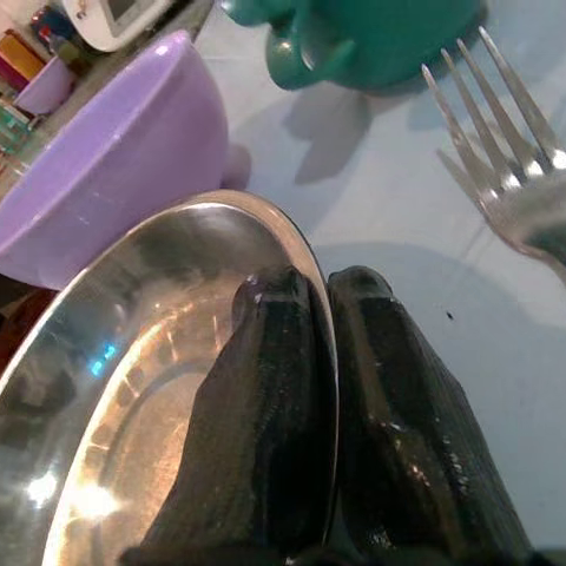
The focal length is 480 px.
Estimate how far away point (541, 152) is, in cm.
11.7
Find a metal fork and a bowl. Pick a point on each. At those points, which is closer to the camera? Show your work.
Metal fork: at (533, 197), depth: about 11.2 cm
Bowl: at (145, 146), depth: about 16.3 cm
Compare the depths: 11.2 < 16.3
Closer to the camera: metal fork
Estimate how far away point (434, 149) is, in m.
0.145
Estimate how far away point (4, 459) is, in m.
0.176
